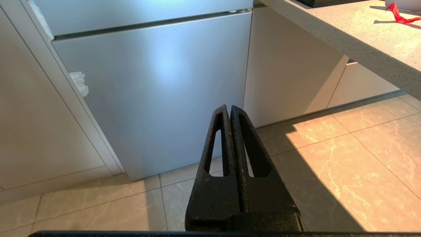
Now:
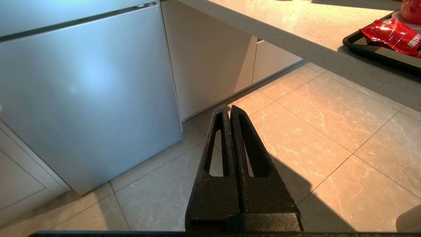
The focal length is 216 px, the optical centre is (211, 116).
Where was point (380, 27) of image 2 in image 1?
out of view
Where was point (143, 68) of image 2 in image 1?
[218, 75]
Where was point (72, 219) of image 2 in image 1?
[120, 201]
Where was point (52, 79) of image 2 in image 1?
[133, 73]
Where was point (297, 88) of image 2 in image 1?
[383, 123]
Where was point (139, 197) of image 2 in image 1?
[182, 199]
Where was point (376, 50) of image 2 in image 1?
out of view
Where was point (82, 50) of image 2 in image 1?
[166, 49]
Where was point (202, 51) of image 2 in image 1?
[282, 65]
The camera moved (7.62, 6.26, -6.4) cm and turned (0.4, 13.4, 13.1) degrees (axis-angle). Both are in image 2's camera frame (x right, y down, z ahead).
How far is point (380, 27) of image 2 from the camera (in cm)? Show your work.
Same point in image 1: out of view, so can't triangulate
Depth ≈ 36.6 cm
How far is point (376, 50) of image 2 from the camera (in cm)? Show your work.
Same point in image 1: out of view, so can't triangulate
Depth ≈ 34.0 cm
